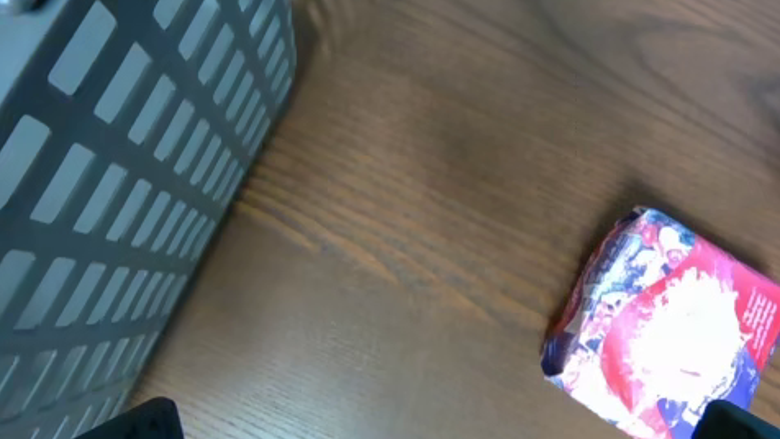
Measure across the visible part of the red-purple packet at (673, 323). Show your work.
Physical size: about 13.0 cm
Opposite edges: (614, 423), (718, 249)
Size in pixels = sqrt((718 - 614)^2 + (423 - 249)^2) = 203 px
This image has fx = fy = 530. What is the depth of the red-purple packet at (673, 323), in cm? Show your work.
Distance from the camera = focal length * physical size / size in pixels = 530 * 13.0 / 203 = 33.9 cm
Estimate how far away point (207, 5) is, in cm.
20.2
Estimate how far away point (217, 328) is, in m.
0.37
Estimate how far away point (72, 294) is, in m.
0.20
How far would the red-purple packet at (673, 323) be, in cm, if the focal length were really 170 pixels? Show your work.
Distance from the camera = focal length * physical size / size in pixels = 170 * 13.0 / 203 = 10.9 cm
